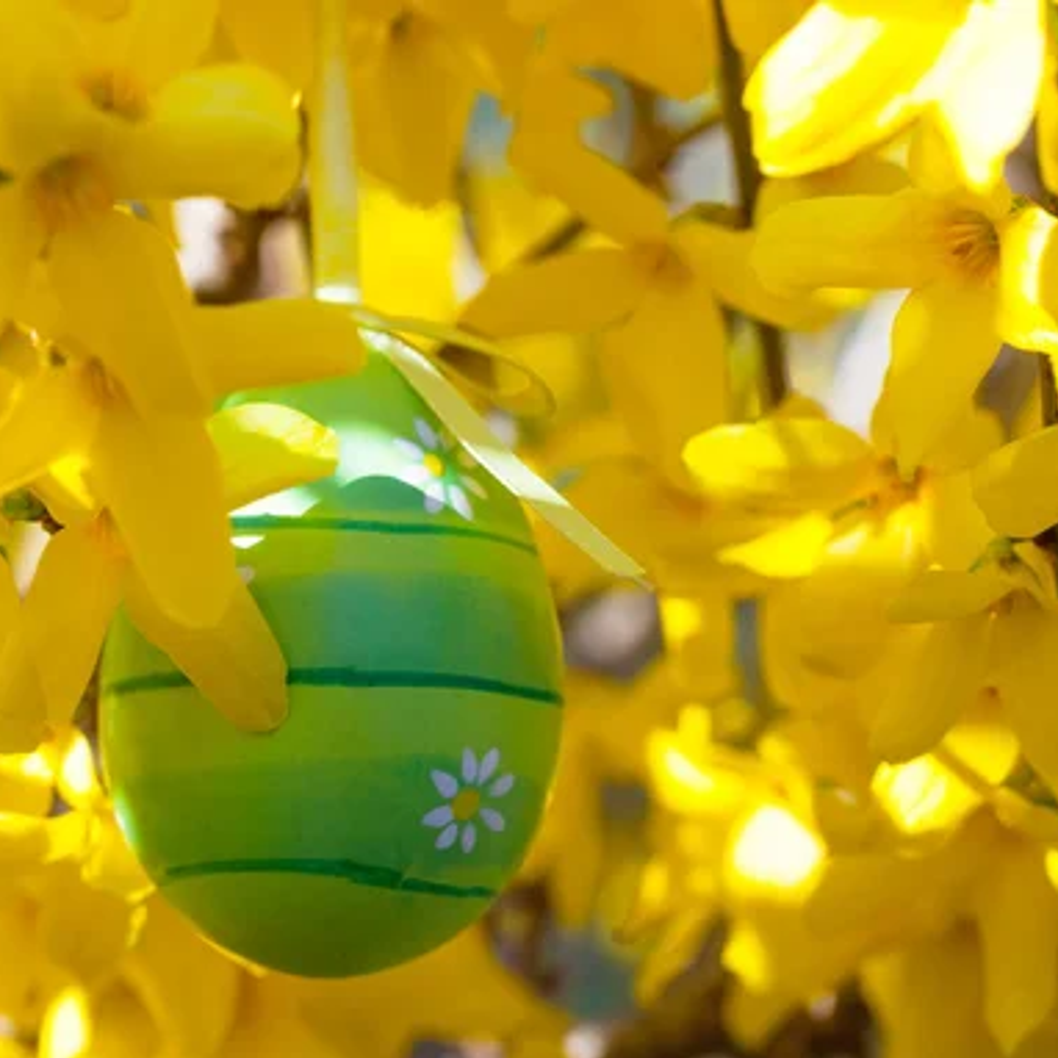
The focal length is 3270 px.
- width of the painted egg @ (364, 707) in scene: 42 mm
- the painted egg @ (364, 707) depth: 295 mm
